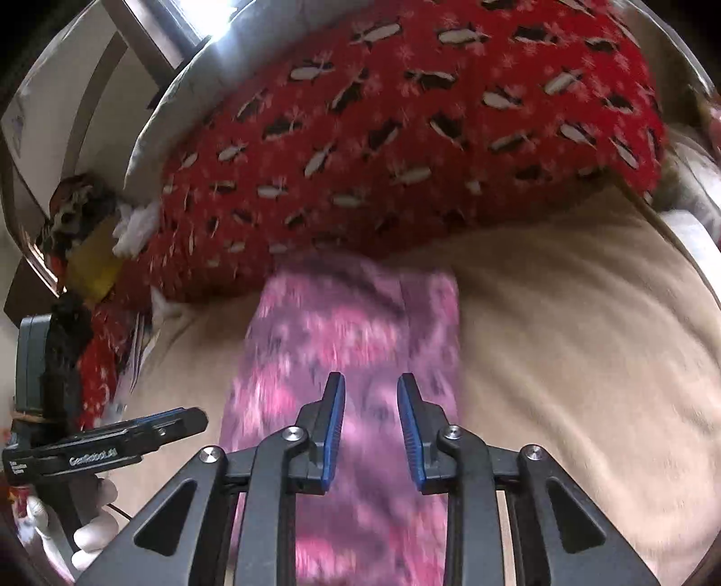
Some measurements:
Who's farther from the camera here, the red patterned pillow near (405,135) or the point at (548,313)?
Answer:
the red patterned pillow near (405,135)
I need to know: is the point at (412,444) nearer the camera than the point at (152,298) is? (Y/N)
Answer:
Y
Which has the larger distance to the camera, the point at (504,180) or the point at (569,380)?
Answer:
the point at (504,180)
Checking: how far is the point at (501,261) from my camera right now? Answer in meters.
Answer:
0.230 metres
Looking at this photo, what's the depth of the point at (511,185)? Answer in meters.
Answer:
0.259 metres
